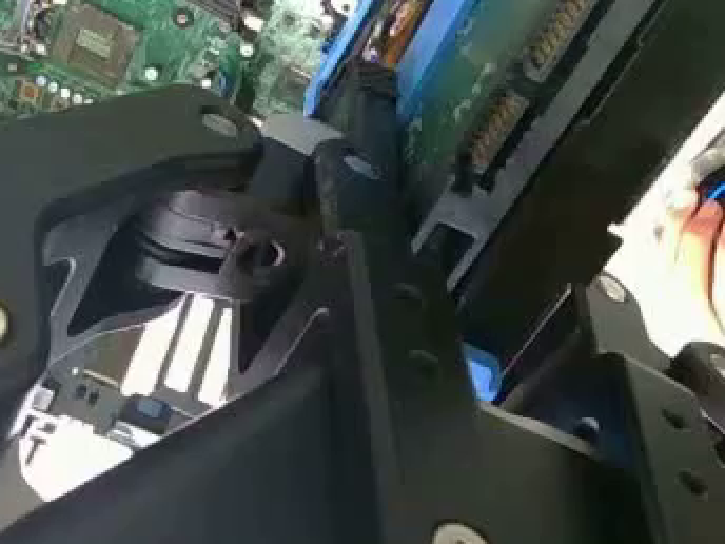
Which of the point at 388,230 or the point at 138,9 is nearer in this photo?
the point at 388,230

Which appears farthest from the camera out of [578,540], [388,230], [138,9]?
[138,9]

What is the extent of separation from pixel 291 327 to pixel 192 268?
0.050ft

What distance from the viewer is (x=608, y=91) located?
105mm

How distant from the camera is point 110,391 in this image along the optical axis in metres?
0.475

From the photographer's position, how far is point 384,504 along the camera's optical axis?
0.065 m

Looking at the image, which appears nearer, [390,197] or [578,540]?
[578,540]

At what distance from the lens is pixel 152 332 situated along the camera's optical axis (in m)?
0.520

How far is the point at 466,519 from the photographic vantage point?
0.067 metres

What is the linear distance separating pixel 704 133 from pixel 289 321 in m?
0.458

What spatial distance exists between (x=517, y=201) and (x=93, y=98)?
41.9 centimetres

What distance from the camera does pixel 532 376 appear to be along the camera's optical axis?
0.394ft

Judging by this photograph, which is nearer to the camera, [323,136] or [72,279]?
[72,279]

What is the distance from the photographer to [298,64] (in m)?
0.464

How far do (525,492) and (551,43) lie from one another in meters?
0.056

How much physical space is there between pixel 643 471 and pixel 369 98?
0.265 ft

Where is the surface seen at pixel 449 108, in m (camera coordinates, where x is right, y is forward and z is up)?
(0.013, 0.122, 0.024)

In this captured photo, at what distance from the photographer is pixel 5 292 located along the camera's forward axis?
0.070 m

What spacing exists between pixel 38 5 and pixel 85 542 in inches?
17.67

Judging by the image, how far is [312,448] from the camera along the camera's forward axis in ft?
0.251

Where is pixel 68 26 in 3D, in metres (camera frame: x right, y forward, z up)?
(-0.163, 0.458, 0.137)

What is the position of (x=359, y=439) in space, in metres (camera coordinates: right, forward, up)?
(0.000, 0.072, -0.014)

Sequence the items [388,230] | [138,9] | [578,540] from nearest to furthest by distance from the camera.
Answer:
[578,540], [388,230], [138,9]
